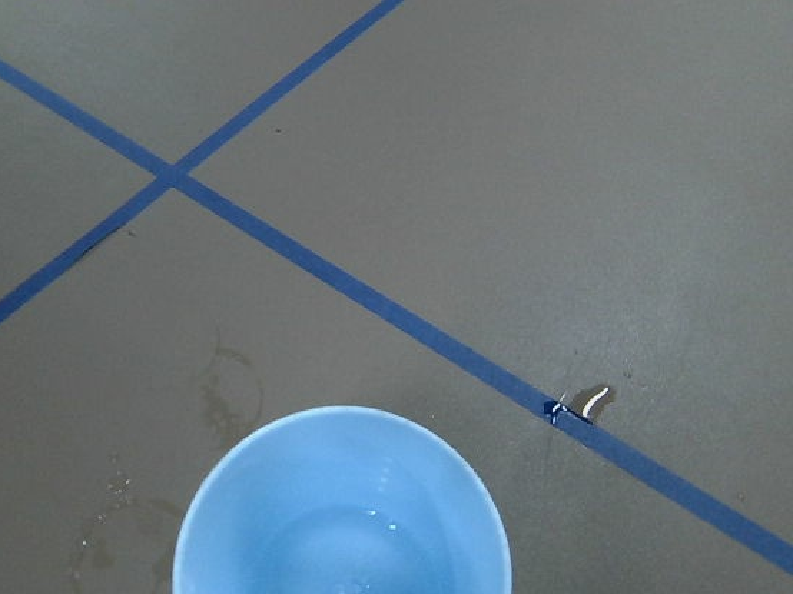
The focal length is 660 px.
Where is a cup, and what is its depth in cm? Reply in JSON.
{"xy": [342, 557], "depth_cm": 21.7}
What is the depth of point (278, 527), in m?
0.21
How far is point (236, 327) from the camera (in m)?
0.28
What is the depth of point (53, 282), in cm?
29.1
